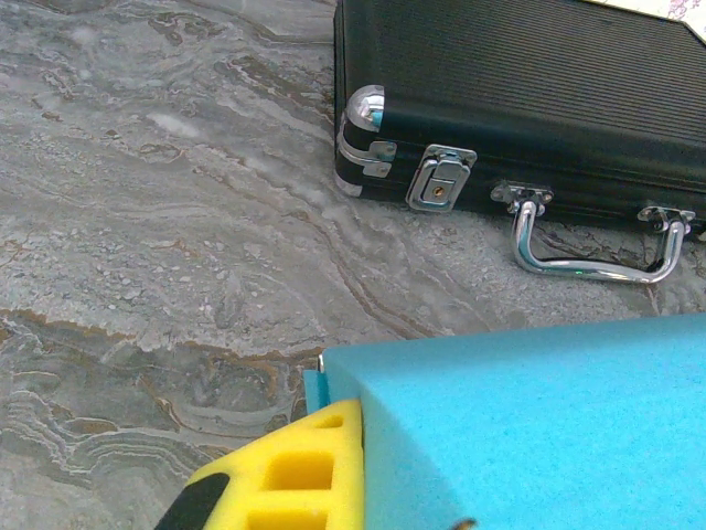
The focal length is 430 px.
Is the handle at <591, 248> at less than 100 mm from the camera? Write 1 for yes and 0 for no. 0
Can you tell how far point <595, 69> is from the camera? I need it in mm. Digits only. 270
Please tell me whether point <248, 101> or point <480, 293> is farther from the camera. point <248, 101>
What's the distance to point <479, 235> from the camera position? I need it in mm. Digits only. 253
